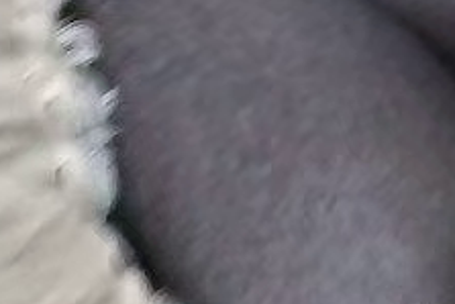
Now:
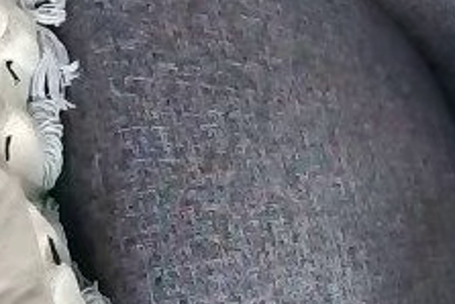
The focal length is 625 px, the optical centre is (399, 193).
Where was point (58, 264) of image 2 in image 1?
[124, 272]
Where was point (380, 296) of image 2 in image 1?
[433, 267]
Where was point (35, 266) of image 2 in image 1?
[104, 275]
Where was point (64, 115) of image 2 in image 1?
[115, 140]
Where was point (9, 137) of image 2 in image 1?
[59, 167]
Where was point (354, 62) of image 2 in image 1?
[365, 58]
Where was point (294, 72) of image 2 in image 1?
[310, 73]
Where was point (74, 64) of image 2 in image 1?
[107, 95]
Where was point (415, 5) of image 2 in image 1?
out of view
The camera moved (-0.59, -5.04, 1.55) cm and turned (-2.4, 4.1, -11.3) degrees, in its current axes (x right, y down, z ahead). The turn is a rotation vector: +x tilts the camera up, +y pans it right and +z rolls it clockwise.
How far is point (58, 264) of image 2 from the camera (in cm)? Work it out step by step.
In image 1: (124, 272)
Lens distortion: small
With the camera's turn undone = (124, 272) rotated by (2.4, -4.1, 11.3) degrees = (62, 186)
Parallax in y = 186 − 264 = -78 px
Pixels from centre = 186 − 193 = -7 px
Depth = (focal length × move down − pixels from centre × move ahead) / parallax = (625 × (-5.04) − (-7) × 1.55) / (-78) = (-3150 − (-10.85)) / (-78) = -3139.15 / (-78) = 40.2 cm
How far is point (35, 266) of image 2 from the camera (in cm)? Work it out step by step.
In image 1: (104, 275)
Lens distortion: small
With the camera's turn undone = (104, 275) rotated by (2.4, -4.1, 11.3) degrees = (40, 185)
Parallax in y = 185 − 266 = -81 px
Pixels from centre = 185 − 193 = -8 px
Depth = (focal length × move down − pixels from centre × move ahead) / parallax = (625 × (-5.04) − (-8) × 1.55) / (-81) = (-3150 − (-12.4)) / (-81) = -3137.6 / (-81) = 38.7 cm
